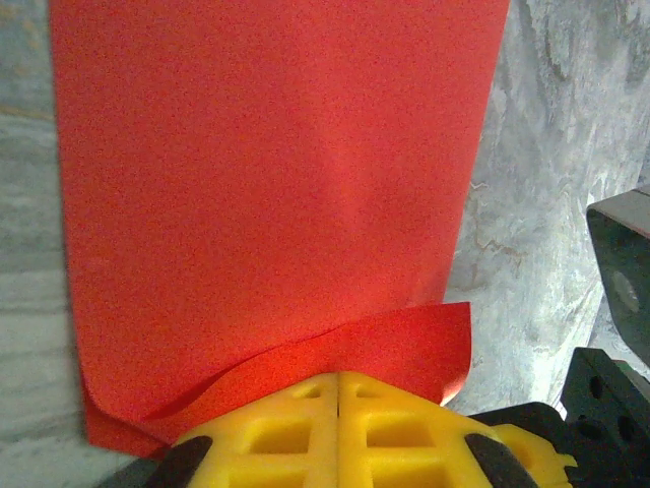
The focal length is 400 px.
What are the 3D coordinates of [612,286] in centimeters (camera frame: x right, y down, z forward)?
(7.1, 1.0, 9.8)

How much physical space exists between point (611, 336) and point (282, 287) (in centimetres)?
63.5

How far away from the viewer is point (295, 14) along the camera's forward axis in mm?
61

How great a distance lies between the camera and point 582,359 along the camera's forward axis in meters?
0.13

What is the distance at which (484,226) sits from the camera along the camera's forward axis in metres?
0.14

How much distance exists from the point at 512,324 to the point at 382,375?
12.4 cm

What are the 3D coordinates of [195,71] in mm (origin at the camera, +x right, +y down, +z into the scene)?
(-18, -23, 52)

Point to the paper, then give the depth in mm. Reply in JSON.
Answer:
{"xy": [275, 173], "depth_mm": 66}

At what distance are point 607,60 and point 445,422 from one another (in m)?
0.23

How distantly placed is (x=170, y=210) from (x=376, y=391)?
0.05 m

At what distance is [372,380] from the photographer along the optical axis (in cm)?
8.3

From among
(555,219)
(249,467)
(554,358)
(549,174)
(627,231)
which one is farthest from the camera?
(554,358)

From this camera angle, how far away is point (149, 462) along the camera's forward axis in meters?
0.06

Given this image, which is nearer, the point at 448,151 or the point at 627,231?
the point at 627,231

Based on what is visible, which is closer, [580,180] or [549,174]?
[549,174]

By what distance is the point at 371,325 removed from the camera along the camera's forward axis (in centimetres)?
9.8

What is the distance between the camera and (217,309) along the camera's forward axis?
0.212 feet

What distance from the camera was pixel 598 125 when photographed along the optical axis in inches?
9.09
